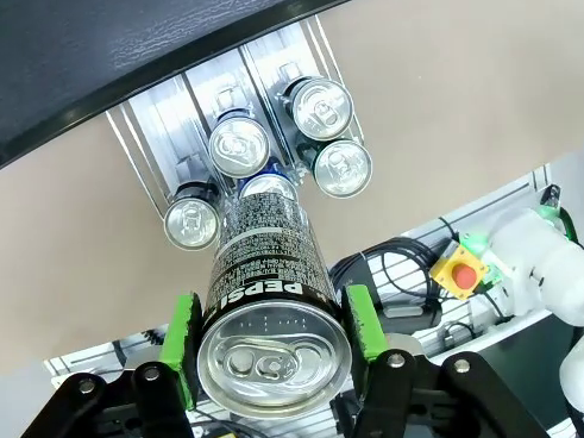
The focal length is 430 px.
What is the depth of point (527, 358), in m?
0.722
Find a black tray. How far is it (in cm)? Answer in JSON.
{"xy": [67, 8], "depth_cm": 43.0}
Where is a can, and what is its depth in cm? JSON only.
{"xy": [238, 142], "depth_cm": 35.8}
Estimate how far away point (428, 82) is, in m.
0.481
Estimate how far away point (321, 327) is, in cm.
13.2
